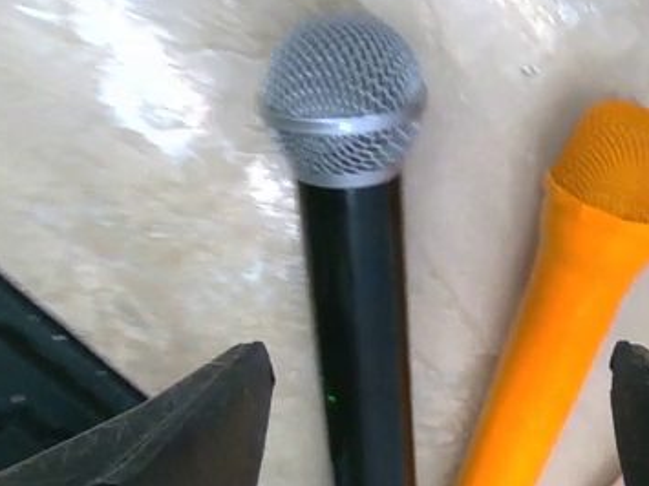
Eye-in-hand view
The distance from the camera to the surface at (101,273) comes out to 303 mm.
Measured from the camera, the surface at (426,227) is 300 mm away.
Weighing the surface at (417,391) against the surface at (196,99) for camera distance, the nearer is the surface at (196,99).
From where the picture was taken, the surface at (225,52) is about 271 mm away.
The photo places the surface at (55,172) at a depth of 287 mm.
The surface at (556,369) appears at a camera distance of 290 mm.
